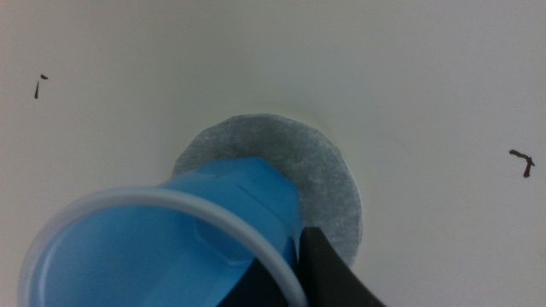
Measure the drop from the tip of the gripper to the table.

4.5 cm

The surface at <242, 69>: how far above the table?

0.0 cm

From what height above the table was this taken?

16.2 cm

